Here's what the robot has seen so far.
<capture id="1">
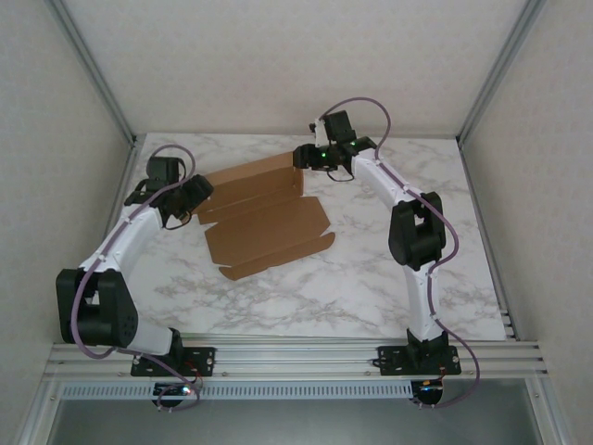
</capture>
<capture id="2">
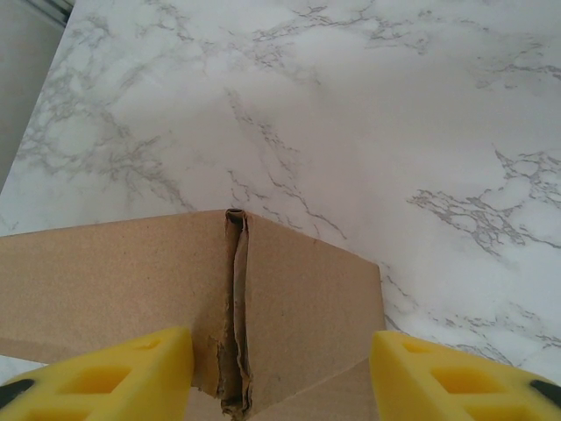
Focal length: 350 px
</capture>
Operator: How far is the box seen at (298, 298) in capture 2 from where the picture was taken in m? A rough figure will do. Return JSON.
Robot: {"result_m": 0.12}
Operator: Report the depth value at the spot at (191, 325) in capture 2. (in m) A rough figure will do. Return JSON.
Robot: {"result_m": 0.09}
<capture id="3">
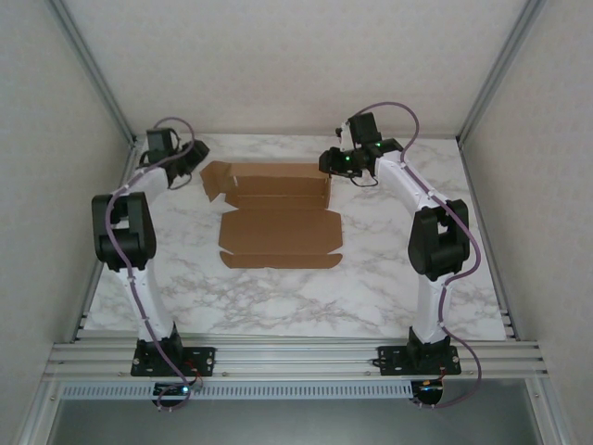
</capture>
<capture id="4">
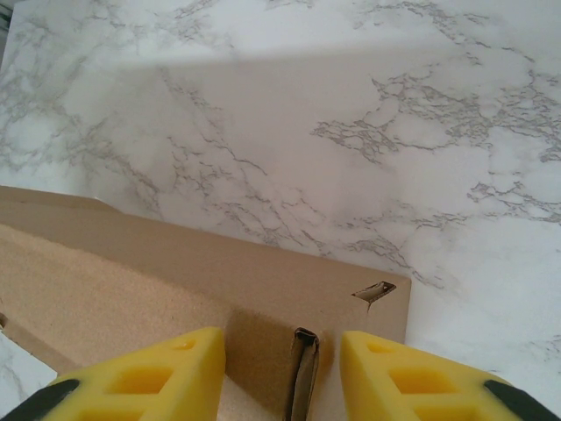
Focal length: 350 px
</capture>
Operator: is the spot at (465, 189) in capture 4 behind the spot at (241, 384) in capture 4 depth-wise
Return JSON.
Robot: {"result": true}
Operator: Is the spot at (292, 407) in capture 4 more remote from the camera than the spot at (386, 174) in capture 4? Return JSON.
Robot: {"result": false}
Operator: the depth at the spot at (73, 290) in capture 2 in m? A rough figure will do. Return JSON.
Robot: {"result_m": 0.12}
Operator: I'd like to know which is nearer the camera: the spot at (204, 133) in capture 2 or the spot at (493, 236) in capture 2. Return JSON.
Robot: {"result": "spot at (493, 236) in capture 2"}
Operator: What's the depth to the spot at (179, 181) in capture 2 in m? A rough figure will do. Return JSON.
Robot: {"result_m": 0.33}
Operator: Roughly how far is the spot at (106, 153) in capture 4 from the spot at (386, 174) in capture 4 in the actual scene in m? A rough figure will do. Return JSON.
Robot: {"result_m": 0.31}
